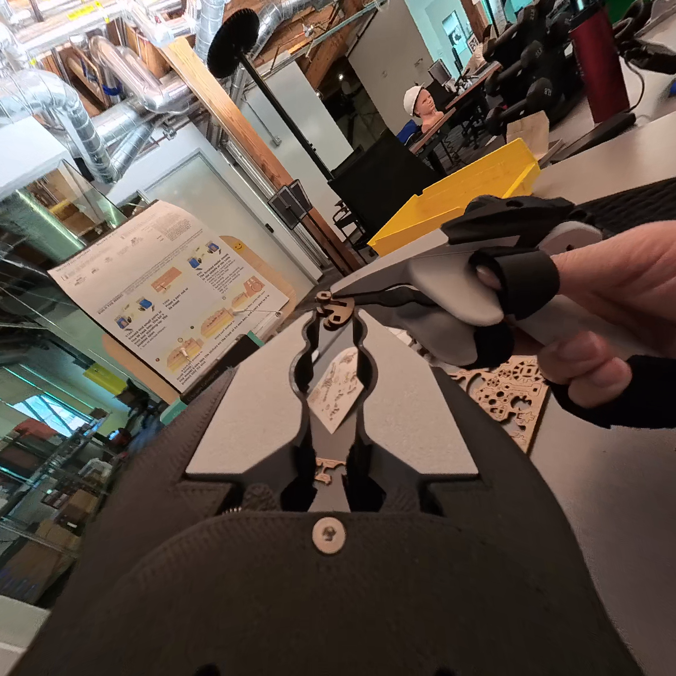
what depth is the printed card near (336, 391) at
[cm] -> 48.3cm.
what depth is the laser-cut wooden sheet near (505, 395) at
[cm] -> 28.2cm.
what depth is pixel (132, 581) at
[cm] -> 4.5cm.
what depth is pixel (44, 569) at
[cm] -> 246.3cm.
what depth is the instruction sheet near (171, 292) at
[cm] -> 56.9cm.
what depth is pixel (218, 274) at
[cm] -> 59.8cm.
